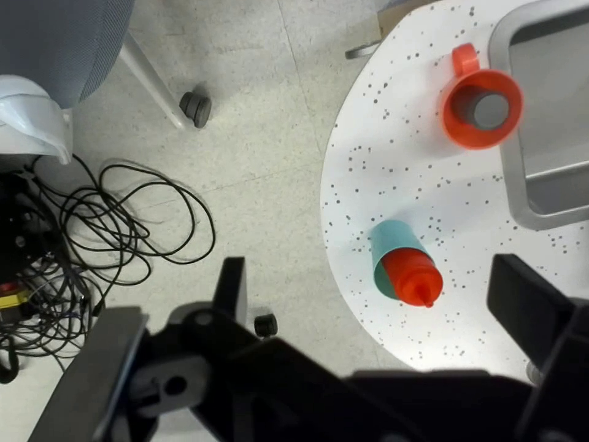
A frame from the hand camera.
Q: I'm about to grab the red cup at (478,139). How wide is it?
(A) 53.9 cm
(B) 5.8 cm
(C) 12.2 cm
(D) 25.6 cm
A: B
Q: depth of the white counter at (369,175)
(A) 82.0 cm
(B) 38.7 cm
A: B
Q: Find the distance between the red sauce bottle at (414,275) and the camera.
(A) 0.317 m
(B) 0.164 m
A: A
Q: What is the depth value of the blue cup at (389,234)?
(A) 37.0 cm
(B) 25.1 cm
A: A
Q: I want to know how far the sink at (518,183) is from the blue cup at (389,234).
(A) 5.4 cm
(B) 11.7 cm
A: B
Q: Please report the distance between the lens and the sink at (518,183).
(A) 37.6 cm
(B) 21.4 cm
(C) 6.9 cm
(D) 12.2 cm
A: A
